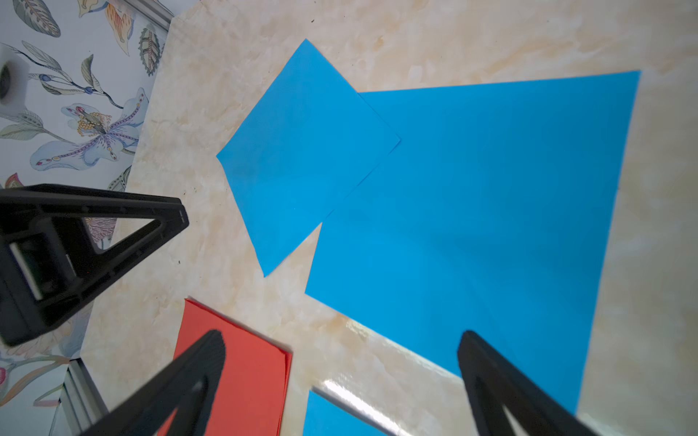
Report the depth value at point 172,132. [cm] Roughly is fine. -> 45 centimetres
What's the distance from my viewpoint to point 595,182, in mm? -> 139 millimetres
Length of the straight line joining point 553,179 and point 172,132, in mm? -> 546 millimetres
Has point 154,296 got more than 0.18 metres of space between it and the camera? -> yes
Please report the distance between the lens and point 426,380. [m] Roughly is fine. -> 0.16 metres
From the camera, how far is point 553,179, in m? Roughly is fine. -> 0.15 metres
